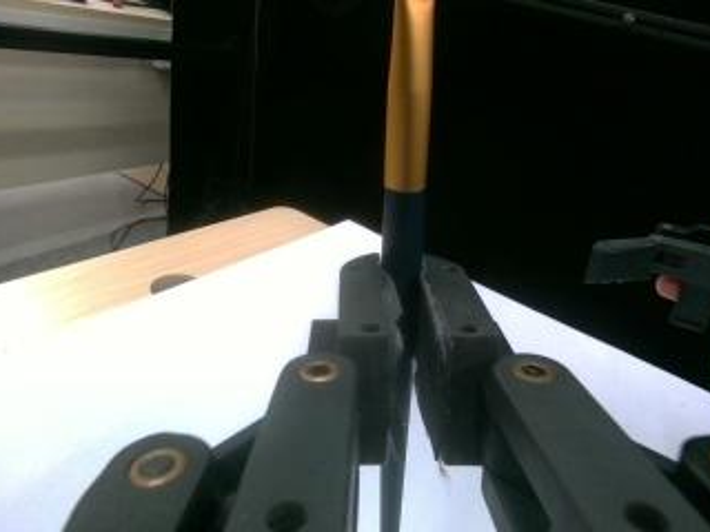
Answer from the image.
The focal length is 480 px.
The thin brush at (404, 134) — depth?
Answer:
0.08 m.
Guess how far point (87, 43) is from the lens.
Answer:
0.97 m.
Estimate the camera's range to point (5, 224).
Answer:
1.54 m.
Given 2 m, is point (338, 193) nearer the camera than that? Write 1 for yes and 0 for no.
Answer:
1
Between point (92, 198) and point (107, 72), which is further from where the shot was taken?
Answer:
Point (92, 198).
What's the straight distance from point (74, 209) over to the thin brush at (404, 134)?
Answer:
2.01 m.
